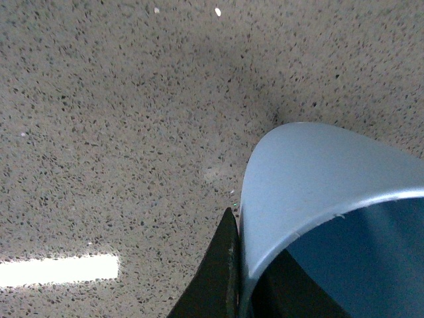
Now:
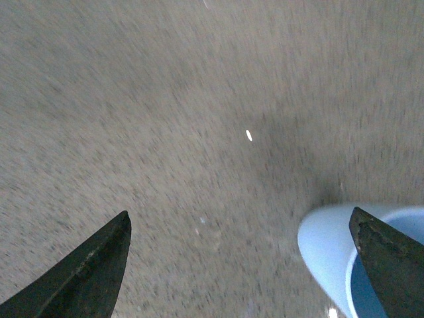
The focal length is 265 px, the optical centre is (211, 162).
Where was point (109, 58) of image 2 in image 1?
out of view
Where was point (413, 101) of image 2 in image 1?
out of view
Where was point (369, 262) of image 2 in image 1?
on the gripper
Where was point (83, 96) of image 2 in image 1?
out of view
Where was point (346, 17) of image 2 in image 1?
out of view
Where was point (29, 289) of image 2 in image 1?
on the gripper
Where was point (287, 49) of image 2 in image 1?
out of view
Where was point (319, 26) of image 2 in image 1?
out of view
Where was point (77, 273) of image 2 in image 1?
on the gripper
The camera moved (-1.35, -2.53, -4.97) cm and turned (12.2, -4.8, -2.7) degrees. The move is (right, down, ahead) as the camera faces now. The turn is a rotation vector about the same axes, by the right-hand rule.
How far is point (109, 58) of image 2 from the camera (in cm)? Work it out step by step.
In image 1: out of view, so can't triangulate
Depth by eye ≈ 24.8 cm
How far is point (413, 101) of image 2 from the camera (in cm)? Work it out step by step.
In image 1: out of view, so can't triangulate
Depth by eye ≈ 25.7 cm
